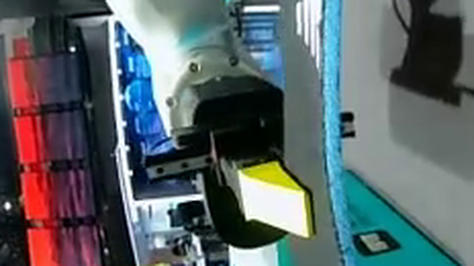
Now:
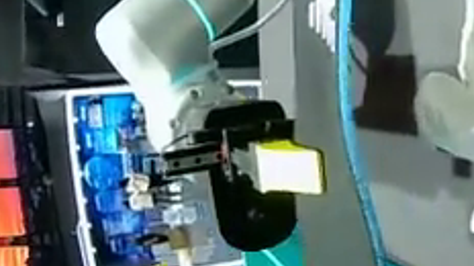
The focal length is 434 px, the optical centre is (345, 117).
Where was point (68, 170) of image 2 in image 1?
[109, 94]
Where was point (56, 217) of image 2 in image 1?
[95, 141]
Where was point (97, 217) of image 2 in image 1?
[135, 140]
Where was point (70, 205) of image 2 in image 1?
[109, 128]
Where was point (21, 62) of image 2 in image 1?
out of view
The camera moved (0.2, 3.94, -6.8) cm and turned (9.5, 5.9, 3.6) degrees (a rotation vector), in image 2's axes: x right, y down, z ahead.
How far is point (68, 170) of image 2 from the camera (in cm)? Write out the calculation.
Same point in image 1: (109, 94)
Lens distortion: too large to triangulate
Depth ≈ 534.6 cm
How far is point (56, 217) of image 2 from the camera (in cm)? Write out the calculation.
Same point in image 1: (95, 141)
Lens distortion: too large to triangulate
Depth ≈ 522.4 cm
